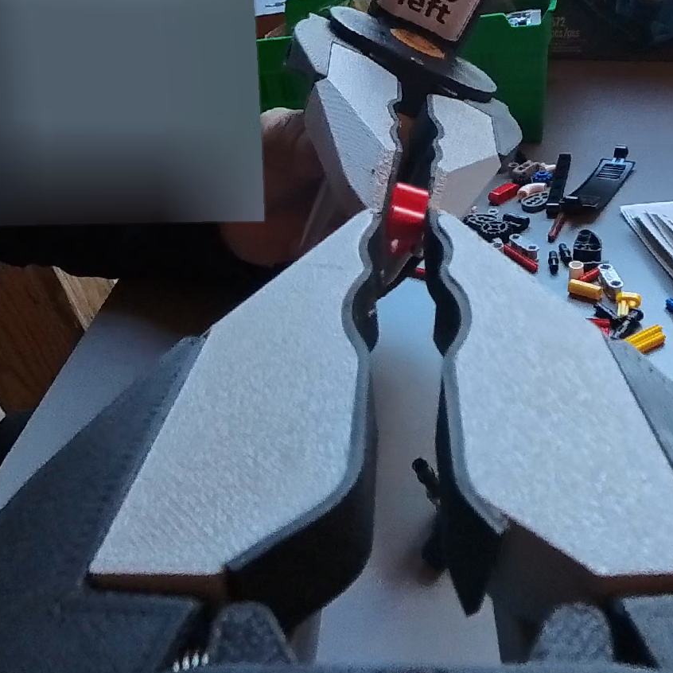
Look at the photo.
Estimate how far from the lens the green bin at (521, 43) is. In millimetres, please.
Roughly 434mm from the viewpoint.
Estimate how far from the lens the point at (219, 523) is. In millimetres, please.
Roughly 73mm from the viewpoint.
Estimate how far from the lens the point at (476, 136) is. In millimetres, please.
Roughly 202mm from the viewpoint.
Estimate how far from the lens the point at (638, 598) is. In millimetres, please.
Roughly 63mm from the viewpoint.
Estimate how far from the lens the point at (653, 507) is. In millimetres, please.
Roughly 70mm from the viewpoint.
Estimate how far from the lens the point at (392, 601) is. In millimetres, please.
Roughly 212mm from the viewpoint.
